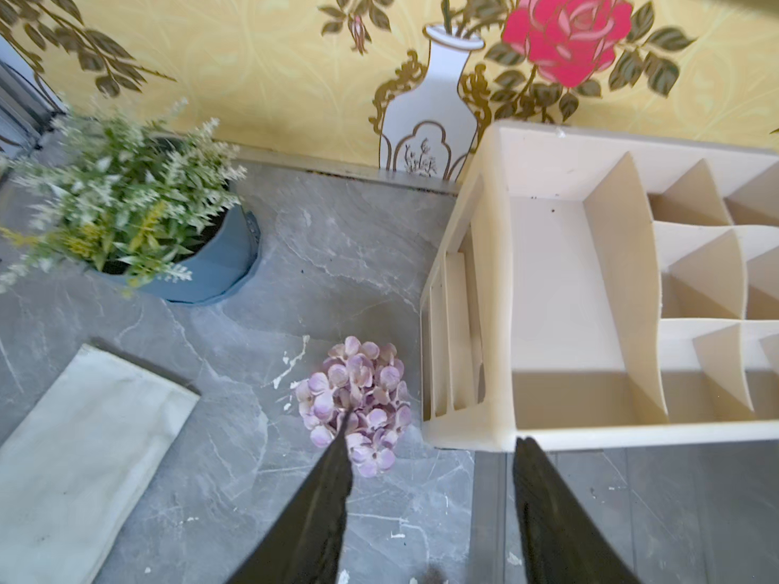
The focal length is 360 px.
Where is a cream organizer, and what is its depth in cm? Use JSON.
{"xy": [628, 299], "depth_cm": 20.3}
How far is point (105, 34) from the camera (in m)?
0.39
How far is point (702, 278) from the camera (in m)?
0.22
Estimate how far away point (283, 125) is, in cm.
48.2
